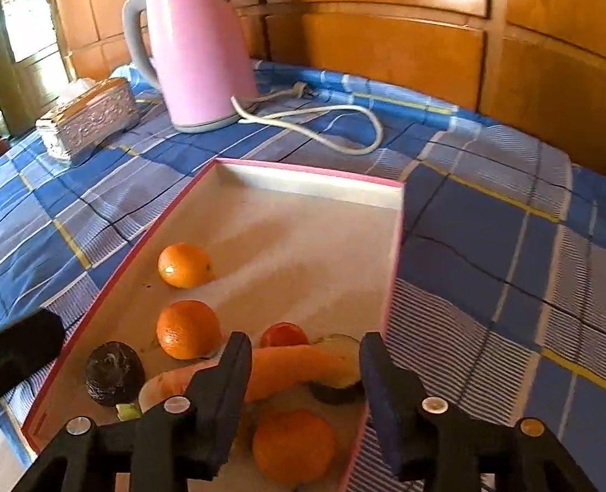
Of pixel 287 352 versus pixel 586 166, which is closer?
pixel 287 352

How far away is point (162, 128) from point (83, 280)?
0.328 metres

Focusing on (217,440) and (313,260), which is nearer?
(217,440)

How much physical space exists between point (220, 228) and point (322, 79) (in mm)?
344

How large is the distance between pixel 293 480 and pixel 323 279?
0.143m

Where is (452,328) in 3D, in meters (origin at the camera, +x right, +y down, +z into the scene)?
(0.100, 0.055, 0.207)

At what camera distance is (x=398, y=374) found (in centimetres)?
9.4

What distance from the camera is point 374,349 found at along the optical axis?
0.107m

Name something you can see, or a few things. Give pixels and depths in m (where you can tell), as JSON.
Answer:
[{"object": "greenish fruit", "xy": [340, 391], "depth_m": 0.161}, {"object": "carrot", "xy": [289, 370], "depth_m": 0.152}, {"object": "pink-rimmed tray", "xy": [392, 251]}, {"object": "red tomato", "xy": [283, 334], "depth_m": 0.189}]

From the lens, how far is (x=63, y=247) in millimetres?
299

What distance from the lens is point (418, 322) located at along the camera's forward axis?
21.5cm

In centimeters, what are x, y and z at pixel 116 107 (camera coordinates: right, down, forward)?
(-32.3, -24.1, 48.5)

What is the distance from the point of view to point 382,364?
0.099 m

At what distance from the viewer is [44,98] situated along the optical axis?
2.728m

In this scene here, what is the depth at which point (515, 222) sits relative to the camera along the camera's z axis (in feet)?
0.911

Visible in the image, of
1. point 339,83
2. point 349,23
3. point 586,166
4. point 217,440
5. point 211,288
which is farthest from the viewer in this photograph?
point 339,83

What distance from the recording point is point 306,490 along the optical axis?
142 mm

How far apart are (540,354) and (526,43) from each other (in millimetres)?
368
